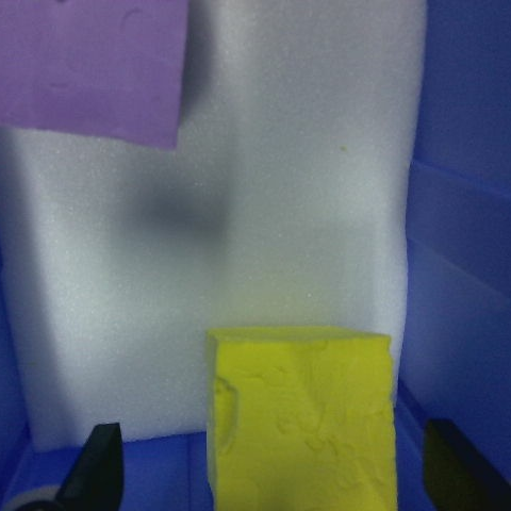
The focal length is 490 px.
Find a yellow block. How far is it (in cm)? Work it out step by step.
Pixel: (302, 419)
Opposite edges: (211, 418), (393, 418)
Size in pixels = 393 − 211 = 182 px
Real size ≈ 6.0 cm
Depth = focal length × real size ÷ size in pixels = 490 × 6.0 ÷ 182 = 16.2 cm
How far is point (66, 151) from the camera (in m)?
0.187
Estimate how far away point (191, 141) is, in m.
0.190
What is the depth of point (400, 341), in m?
0.225
